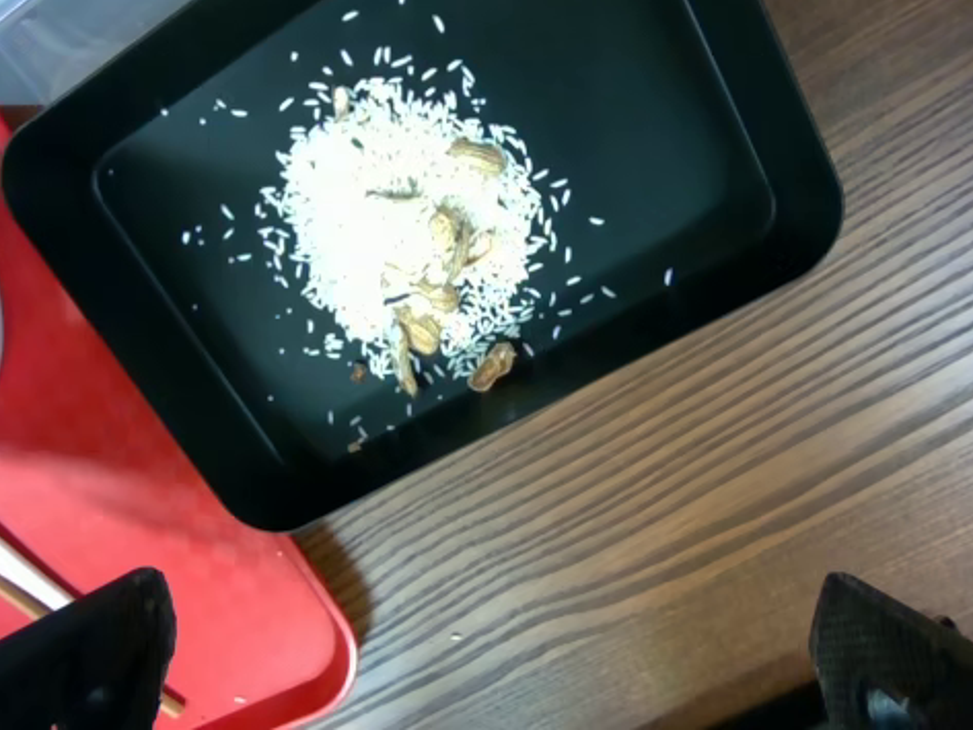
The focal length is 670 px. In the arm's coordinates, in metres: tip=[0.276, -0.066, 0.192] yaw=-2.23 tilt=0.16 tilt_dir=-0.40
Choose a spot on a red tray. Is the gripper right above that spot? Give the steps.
Red tray: pixel (70, 469)
Where the gripper would land: (513, 311)
Error right in the picture ≈ -0.218 m
Error up in the picture ≈ -0.083 m
Picture right, in the arm's axes = (cos(yaw), sin(yaw)) = (cos(-2.23), sin(-2.23)) = (-0.612, -0.790)
Picture up, in the arm's axes = (-sin(yaw), cos(yaw)) = (0.790, -0.612)
Move = error right · picture right + error up · picture up = -0.218 · (-0.612, -0.790) + (-0.083) · (0.790, -0.612) = (0.068, 0.223) m
New position = tip + move = (0.276, -0.066) + (0.068, 0.223) = (0.344, 0.157) m
Distance to move = √(0.068² + 0.223²) = 0.233 m
Lined up (within 0.02 m)? 0.233 ≥ 0.02, so no
